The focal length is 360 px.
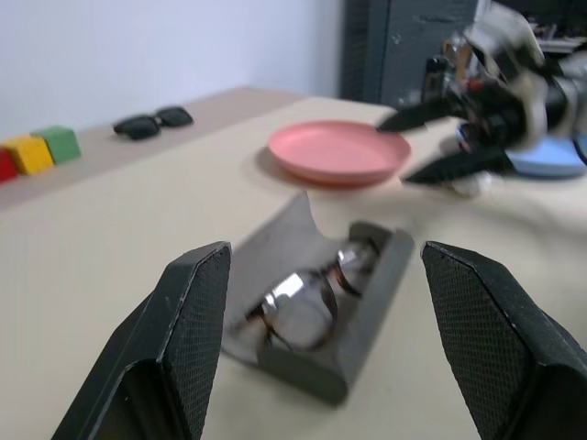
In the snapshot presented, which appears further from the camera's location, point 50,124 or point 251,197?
point 50,124

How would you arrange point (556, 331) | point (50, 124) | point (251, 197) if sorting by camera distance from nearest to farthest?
point (556, 331)
point (251, 197)
point (50, 124)

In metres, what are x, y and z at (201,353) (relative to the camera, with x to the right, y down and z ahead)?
(-0.019, 0.027, 0.074)

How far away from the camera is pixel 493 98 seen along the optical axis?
307 mm

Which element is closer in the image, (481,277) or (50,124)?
(481,277)

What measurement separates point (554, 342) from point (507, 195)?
0.425 metres

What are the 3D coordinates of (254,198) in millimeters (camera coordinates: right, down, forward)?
(-45, -28, 417)

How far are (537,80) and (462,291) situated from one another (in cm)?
29.7

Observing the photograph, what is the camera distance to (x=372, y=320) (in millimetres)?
240

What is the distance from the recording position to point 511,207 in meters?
0.402

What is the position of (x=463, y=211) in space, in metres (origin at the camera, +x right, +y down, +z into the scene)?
(0.184, -0.013, 0.393)

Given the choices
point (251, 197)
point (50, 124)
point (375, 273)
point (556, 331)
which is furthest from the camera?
point (50, 124)

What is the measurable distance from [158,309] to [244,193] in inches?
14.45

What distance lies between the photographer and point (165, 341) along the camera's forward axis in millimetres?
60

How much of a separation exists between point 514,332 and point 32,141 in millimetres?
591

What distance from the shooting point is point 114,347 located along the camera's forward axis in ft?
0.201

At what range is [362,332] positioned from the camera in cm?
22.7

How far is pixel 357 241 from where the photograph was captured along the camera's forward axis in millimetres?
322

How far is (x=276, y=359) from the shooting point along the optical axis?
0.216m

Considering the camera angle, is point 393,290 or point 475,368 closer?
point 475,368

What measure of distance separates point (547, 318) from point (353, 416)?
15.8cm

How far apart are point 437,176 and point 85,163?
0.473m

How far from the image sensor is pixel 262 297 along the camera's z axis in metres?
0.268
